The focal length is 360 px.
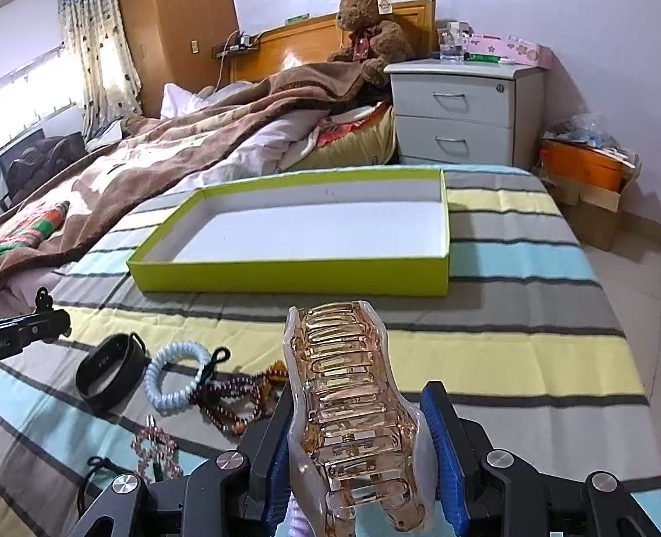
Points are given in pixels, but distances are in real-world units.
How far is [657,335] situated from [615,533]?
1.055 meters

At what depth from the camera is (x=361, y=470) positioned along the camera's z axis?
0.081 meters

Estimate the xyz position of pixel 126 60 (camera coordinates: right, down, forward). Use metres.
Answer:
(-1.583, -1.623, 2.084)

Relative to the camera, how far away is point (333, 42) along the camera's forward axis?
151.3 cm

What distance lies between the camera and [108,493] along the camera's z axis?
2.21 inches

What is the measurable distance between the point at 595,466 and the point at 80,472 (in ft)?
0.977

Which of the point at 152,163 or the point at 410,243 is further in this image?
the point at 152,163

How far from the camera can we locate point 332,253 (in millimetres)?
299

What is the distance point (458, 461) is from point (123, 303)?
1.073 feet

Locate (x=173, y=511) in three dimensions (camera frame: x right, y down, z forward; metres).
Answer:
(-0.036, 0.051, 0.060)

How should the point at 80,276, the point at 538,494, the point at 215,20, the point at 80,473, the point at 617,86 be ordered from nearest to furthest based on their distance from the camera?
the point at 538,494, the point at 80,473, the point at 80,276, the point at 617,86, the point at 215,20

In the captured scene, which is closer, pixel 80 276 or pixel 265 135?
pixel 80 276

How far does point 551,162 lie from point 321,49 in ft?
4.063

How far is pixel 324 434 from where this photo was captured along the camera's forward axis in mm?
89

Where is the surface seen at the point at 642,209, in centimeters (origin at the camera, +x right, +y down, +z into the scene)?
(116.9, -26.4, 96.6)

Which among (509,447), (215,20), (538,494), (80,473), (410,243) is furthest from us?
(215,20)

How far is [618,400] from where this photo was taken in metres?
0.139

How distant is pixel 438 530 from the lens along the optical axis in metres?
0.117

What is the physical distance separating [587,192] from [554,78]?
46.5 cm

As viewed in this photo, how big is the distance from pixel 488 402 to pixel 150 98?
9.355 ft

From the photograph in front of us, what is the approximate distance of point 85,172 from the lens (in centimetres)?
112.7

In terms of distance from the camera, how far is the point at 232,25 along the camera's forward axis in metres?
1.957
